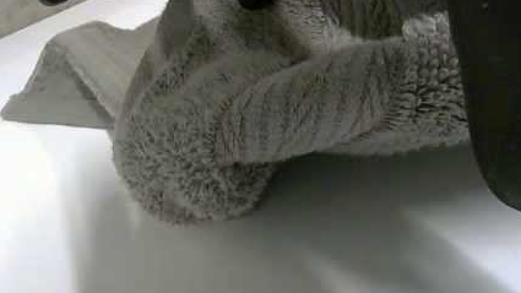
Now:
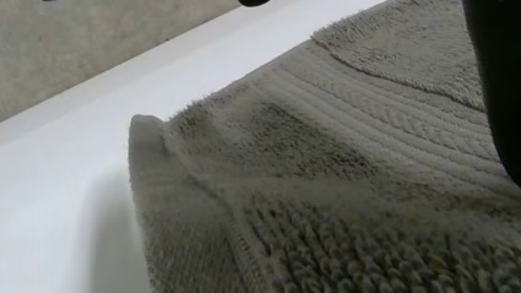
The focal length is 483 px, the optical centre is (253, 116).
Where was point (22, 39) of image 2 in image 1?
out of view
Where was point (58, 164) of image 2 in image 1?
out of view
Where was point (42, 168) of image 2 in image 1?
out of view
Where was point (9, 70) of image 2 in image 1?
out of view
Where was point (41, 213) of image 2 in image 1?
out of view
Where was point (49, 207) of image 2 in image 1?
out of view
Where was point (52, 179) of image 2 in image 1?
out of view
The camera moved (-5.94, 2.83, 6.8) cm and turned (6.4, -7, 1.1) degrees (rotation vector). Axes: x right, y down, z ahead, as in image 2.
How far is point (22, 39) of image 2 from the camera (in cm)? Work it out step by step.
Match in image 1: out of view, so can't triangulate
Depth ≈ 55.7 cm
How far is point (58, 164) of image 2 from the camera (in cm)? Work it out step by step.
Match in image 1: out of view, so can't triangulate
Depth ≈ 30.9 cm
